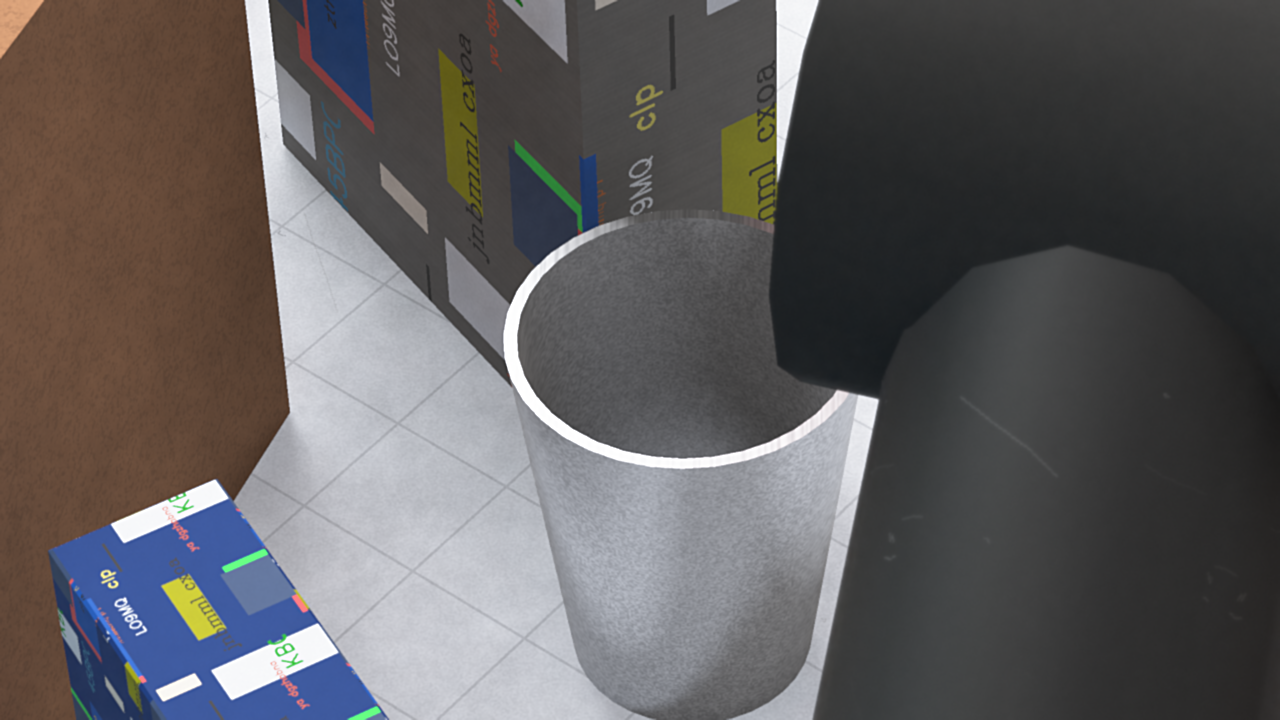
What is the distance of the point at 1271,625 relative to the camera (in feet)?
2.012

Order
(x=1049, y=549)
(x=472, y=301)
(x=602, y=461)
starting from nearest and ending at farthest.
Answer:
(x=1049, y=549), (x=602, y=461), (x=472, y=301)

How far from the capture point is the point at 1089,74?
0.618m

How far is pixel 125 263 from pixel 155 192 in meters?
0.019

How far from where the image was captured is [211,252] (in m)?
1.190

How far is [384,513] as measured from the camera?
49.03 inches

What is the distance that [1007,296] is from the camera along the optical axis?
620mm

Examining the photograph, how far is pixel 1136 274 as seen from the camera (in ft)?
2.020

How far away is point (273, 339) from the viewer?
1246mm

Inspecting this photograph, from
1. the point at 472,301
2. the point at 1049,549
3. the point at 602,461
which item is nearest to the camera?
the point at 1049,549

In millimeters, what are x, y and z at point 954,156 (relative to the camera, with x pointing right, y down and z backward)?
(41, -27, -621)

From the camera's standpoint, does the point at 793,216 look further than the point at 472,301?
No

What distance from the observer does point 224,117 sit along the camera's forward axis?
1.174 metres

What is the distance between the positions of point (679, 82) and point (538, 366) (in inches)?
3.12

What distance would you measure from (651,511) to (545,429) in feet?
0.104

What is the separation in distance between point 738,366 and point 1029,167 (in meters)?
0.574

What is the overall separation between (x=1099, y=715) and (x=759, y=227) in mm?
573

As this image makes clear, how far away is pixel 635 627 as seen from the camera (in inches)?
45.79

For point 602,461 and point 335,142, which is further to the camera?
point 335,142

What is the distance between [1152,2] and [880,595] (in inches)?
3.36

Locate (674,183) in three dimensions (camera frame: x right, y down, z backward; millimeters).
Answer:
(9, -45, -1195)

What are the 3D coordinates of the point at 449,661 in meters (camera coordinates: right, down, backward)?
(-0.049, 0.077, -1.209)
